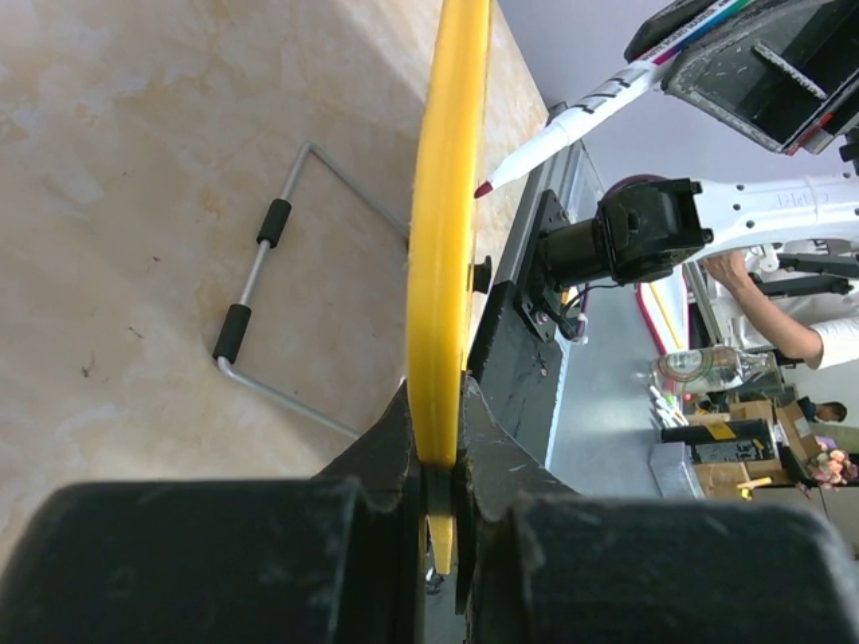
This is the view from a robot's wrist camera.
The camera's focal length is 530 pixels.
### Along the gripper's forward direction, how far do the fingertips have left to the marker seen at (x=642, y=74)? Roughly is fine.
9cm

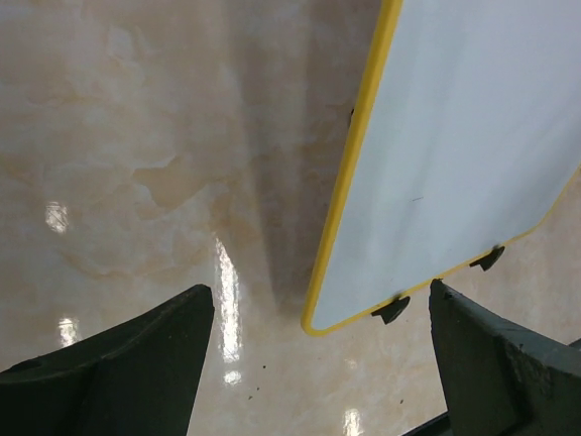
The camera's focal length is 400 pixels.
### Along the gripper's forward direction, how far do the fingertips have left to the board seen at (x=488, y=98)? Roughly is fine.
12cm

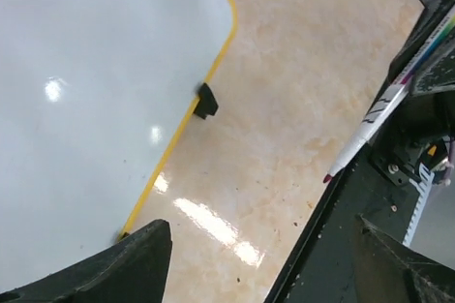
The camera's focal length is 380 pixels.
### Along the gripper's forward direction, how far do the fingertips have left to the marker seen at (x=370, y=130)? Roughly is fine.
8cm

